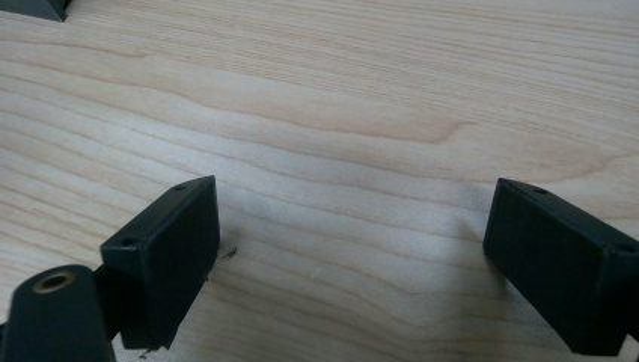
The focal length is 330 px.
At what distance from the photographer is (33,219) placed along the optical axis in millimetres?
106

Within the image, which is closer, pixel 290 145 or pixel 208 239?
pixel 208 239

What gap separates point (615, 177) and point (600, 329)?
0.252 feet

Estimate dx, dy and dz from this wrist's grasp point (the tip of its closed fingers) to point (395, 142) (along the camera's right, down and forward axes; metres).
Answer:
(0.019, -0.022, 0.006)

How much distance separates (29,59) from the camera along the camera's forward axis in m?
0.137

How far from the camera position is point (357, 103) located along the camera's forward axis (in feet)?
0.413

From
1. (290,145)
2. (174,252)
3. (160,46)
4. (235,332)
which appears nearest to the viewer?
(174,252)

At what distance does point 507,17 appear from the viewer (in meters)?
0.147

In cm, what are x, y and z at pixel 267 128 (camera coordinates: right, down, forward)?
(-1.9, -2.0, 12.1)

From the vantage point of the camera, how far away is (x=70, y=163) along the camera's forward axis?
11.5 cm

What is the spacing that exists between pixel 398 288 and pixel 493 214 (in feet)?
0.111

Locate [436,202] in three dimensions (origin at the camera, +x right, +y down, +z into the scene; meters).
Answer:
(0.039, 0.007, 0.108)

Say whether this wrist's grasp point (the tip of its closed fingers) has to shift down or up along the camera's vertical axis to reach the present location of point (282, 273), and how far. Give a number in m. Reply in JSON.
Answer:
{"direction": "down", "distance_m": 0.019}

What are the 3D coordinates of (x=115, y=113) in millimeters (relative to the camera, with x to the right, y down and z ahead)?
(-78, -26, 124)

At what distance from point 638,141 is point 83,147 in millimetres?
201

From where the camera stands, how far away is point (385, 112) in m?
0.124

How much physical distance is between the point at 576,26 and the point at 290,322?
0.563 ft

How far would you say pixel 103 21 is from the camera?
147 millimetres

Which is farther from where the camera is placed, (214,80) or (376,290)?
(214,80)

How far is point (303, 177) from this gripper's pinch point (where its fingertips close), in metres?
0.017

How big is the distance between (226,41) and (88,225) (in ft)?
0.295

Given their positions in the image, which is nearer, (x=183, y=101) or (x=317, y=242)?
(x=317, y=242)

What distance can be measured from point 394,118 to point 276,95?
1.81 inches

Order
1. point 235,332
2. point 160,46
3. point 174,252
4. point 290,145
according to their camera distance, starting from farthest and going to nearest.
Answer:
1. point 160,46
2. point 290,145
3. point 235,332
4. point 174,252

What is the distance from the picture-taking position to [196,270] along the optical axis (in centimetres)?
7.9

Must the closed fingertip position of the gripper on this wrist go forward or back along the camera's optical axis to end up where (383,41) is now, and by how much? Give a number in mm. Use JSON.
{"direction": "forward", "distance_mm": 28}

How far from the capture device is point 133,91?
129mm
